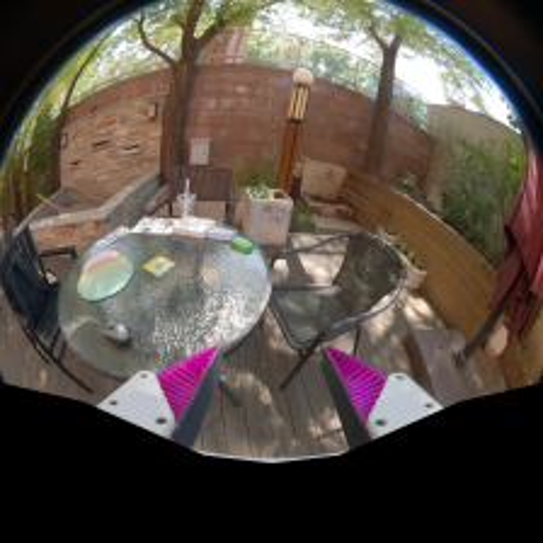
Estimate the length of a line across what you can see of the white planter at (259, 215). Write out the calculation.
True size: about 47.0 cm
Edges: (243, 215), (289, 215)
Size in the image = 289 - 243 = 46 px
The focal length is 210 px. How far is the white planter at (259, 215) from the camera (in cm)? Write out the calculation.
Depth = focal length * true size / size in the image = 210 * 47.0 / 46 = 214.6 cm
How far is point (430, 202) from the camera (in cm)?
283.1
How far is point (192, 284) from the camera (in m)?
0.593
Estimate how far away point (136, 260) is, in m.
0.633
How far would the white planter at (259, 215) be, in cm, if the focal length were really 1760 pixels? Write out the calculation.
Depth = focal length * true size / size in the image = 1760 * 47.0 / 46 = 1798.3 cm
